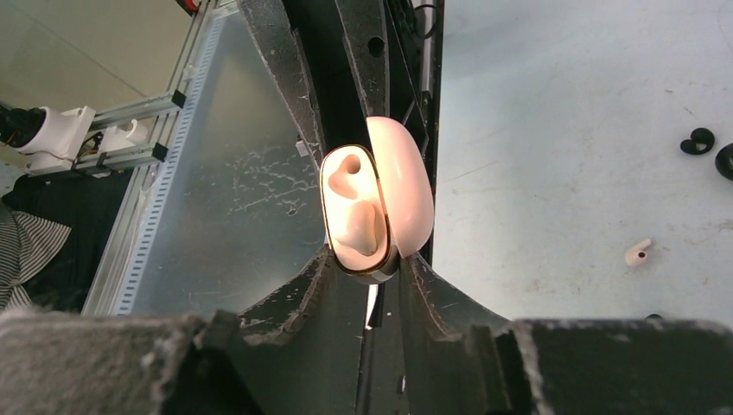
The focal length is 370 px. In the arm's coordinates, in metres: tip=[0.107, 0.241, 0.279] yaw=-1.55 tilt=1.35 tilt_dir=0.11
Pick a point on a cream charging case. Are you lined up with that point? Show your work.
Cream charging case: pixel (375, 188)
Spot straight below the gripper: (472, 334)
Error right in the image: about 0.013 m, ignoring height (the point only appears left of the landing spot because of the viewpoint)
Error up in the image: about 0.015 m
Image right, in the arm's axes = (cos(yaw), sin(yaw)) = (cos(-1.55), sin(-1.55)) = (0.021, -1.000)
Image up, in the arm's axes = (-sin(yaw), cos(yaw)) = (1.000, 0.021)
Move = error right * image right + error up * image up = 0.013 * (0.021, -1.000) + 0.015 * (1.000, 0.021) = (0.015, -0.013) m
New position = tip + move = (0.107, 0.241) + (0.015, -0.013) = (0.122, 0.228) m
Distance to move = sqrt(0.015^2 + (-0.013)^2) = 0.01985 m
Lined up (within 0.02 m)? 0.01985 < 0.02, so yes
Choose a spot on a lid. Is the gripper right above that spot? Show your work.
Lid: pixel (398, 160)
Spot straight below the gripper: (472, 334)
Error right in the image: about 0.024 m, ignoring height (the point only appears left of the landing spot because of the viewpoint)
Error up in the image: about 0.017 m
Image right, in the arm's axes = (cos(yaw), sin(yaw)) = (cos(-1.55), sin(-1.55)) = (0.021, -1.000)
Image up, in the arm's axes = (-sin(yaw), cos(yaw)) = (1.000, 0.021)
Move = error right * image right + error up * image up = 0.024 * (0.021, -1.000) + 0.017 * (1.000, 0.021) = (0.018, -0.024) m
New position = tip + move = (0.107, 0.241) + (0.018, -0.024) = (0.125, 0.217) m
Distance to move = sqrt(0.018^2 + (-0.024)^2) = 0.030 m
Lined up (within 0.02 m)? 0.030 >= 0.02, so no
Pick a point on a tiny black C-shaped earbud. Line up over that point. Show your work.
Tiny black C-shaped earbud: pixel (701, 136)
Spot straight below the gripper: (472, 334)
Error right in the image: about 0.238 m
Error up in the image: about 0.165 m
Image right, in the arm's axes = (cos(yaw), sin(yaw)) = (cos(-1.55), sin(-1.55)) = (0.021, -1.000)
Image up, in the arm's axes = (-sin(yaw), cos(yaw)) = (1.000, 0.021)
Move = error right * image right + error up * image up = 0.238 * (0.021, -1.000) + 0.165 * (1.000, 0.021) = (0.170, -0.235) m
New position = tip + move = (0.107, 0.241) + (0.170, -0.235) = (0.277, 0.006) m
Distance to move = sqrt(0.170^2 + (-0.235)^2) = 0.290 m
Already lined up (within 0.02 m)? 0.290 >= 0.02, so no
